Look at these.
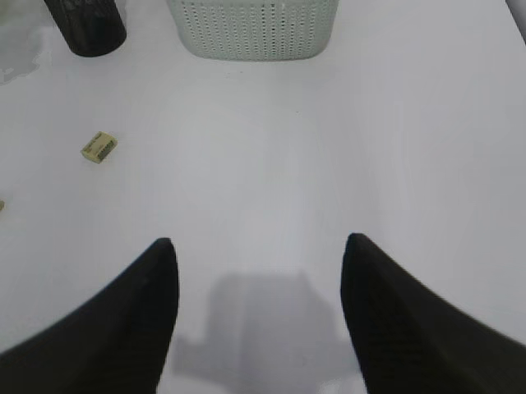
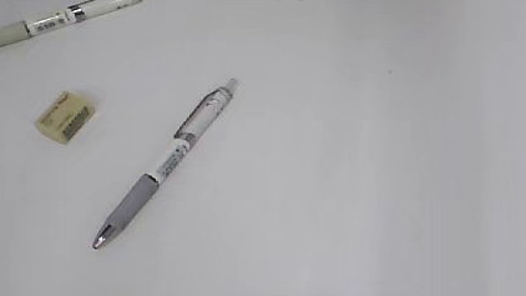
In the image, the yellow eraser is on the left.
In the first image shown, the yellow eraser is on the left.
